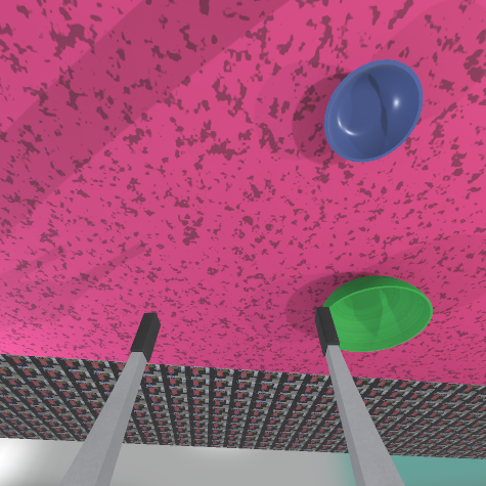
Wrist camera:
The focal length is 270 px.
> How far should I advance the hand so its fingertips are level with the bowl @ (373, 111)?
About 18 cm, forward only.
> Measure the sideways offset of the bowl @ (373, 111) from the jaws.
Best guess: 12 cm to the right.
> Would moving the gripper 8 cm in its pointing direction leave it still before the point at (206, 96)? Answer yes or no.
Yes
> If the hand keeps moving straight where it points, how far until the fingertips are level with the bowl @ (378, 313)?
About 18 cm.
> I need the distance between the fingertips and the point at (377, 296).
Approximately 33 cm.
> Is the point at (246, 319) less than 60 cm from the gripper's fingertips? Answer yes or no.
Yes
